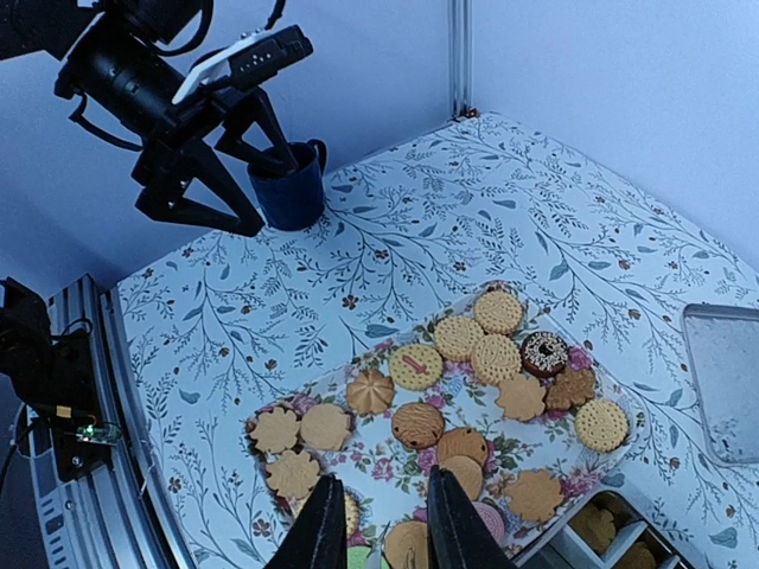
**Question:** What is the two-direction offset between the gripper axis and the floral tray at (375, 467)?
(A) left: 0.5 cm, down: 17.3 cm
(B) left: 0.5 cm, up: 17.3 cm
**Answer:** A

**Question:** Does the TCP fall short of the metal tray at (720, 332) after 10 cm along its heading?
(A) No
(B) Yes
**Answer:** B

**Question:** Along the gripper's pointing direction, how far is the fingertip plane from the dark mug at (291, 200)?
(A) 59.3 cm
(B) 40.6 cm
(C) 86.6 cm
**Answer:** B

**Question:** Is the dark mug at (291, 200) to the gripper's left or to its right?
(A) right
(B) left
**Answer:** B

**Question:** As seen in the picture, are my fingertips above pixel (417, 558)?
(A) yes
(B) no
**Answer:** A

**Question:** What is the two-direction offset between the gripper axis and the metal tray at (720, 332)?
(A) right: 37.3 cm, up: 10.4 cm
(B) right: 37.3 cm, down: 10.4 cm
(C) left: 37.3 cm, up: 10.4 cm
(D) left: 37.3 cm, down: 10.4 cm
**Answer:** B

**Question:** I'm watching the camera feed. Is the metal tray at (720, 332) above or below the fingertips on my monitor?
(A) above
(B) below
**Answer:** A

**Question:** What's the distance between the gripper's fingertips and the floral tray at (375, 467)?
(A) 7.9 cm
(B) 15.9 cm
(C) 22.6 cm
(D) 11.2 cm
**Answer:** C

